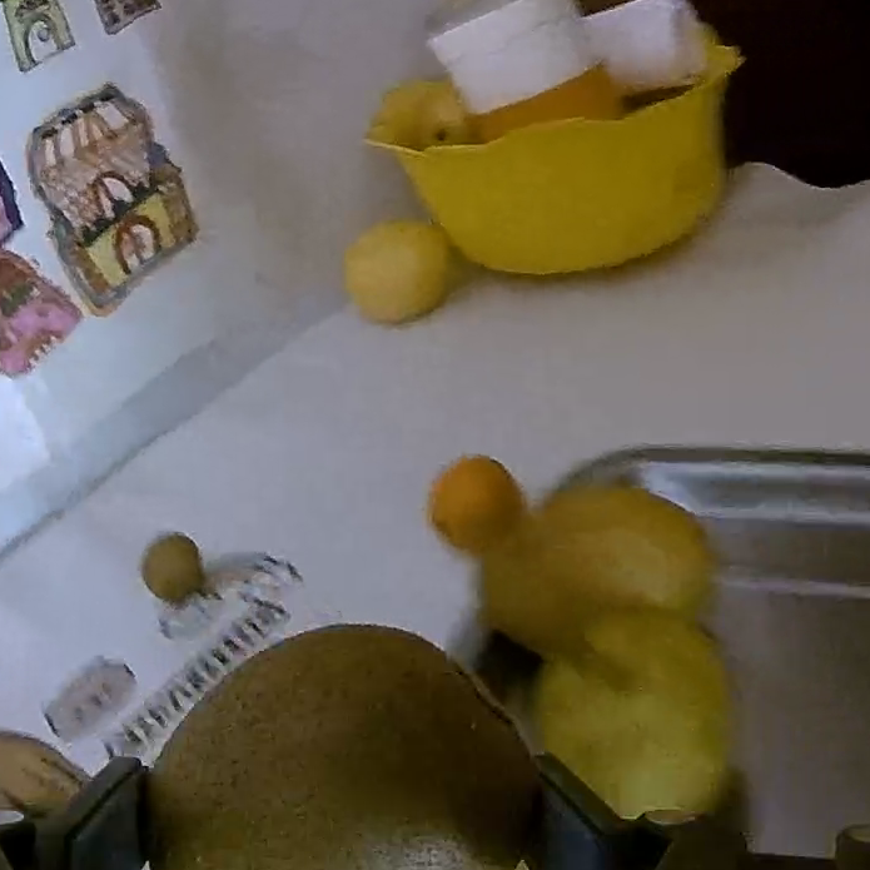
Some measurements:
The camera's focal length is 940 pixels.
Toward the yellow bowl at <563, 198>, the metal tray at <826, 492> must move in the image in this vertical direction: up.
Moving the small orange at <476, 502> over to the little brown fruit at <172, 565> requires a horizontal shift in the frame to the left.
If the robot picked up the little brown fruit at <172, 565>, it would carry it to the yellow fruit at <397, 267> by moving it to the right in the frame.
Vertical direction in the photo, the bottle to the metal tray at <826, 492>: down.
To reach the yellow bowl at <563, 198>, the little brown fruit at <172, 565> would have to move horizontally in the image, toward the right.
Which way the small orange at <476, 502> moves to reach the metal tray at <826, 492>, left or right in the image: right.
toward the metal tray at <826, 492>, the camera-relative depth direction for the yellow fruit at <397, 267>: closer
